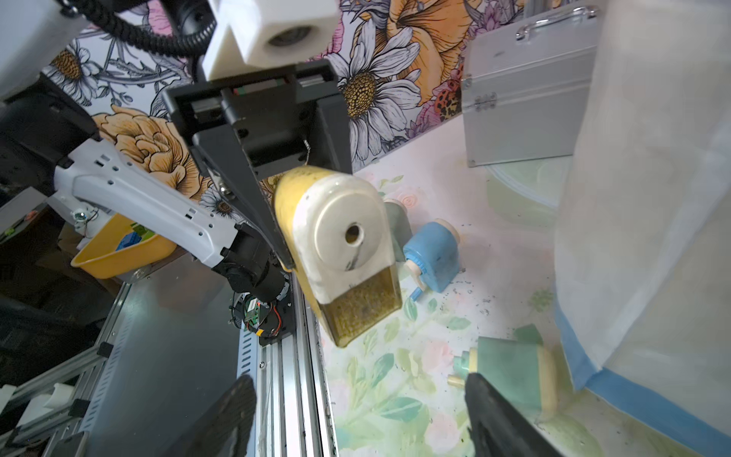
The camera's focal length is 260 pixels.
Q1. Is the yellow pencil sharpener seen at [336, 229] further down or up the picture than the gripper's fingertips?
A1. Up

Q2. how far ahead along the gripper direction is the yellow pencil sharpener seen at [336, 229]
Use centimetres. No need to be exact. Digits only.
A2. 4

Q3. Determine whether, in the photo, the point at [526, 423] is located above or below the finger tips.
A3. Below

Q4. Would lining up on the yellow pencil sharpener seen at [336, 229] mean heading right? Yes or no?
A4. No

